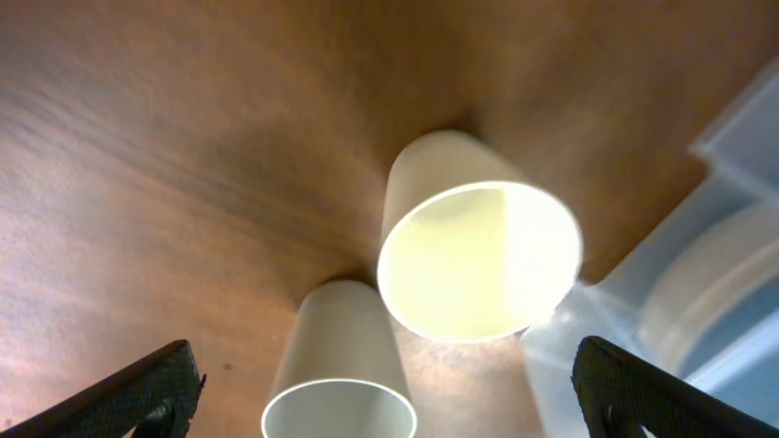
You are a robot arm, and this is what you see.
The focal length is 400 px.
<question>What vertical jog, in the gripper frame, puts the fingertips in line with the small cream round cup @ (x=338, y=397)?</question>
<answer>You'd move 5.2 inches down.</answer>
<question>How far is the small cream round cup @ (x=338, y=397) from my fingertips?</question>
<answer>Close to 6.6 inches.</answer>
